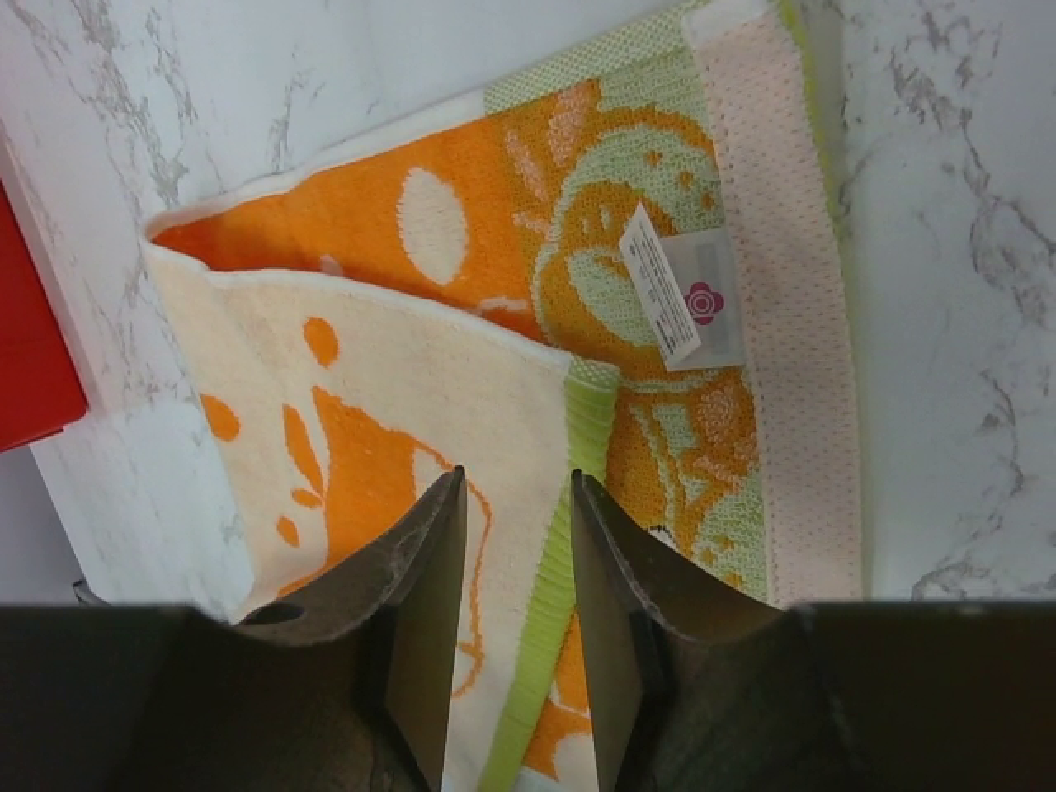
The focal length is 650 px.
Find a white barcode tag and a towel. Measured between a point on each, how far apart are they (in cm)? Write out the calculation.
White barcode tag: at (654, 281), depth ≈ 14.5 cm
Towel: at (347, 391), depth ≈ 23.2 cm
Difference in the image plane ≈ 9.6 cm
Depth difference = 23.2 − 14.5 = 8.7 cm
Straight-line distance = √(difference in the image plane² + depth difference²) = √(9.6² + 8.7²) = 13.0 cm
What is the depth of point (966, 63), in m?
0.10
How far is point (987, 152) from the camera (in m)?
0.11
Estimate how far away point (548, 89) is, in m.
0.15
